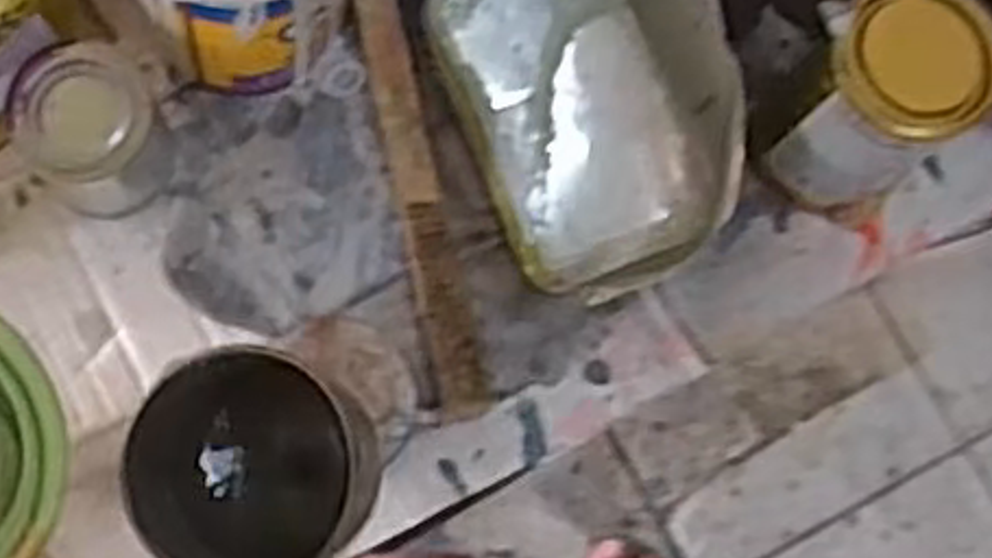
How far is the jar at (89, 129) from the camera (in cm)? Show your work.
Edge pixels: (93, 40), (95, 218)
Real size ≈ 8.5 cm
Size in the image = √((95 − 93)² + (218 − 40)²) = 178 px
Focal length ≈ 1410 px
Depth = focal length × real size ÷ size in the image = 1410 × 8.5 ÷ 178 = 67.3 cm
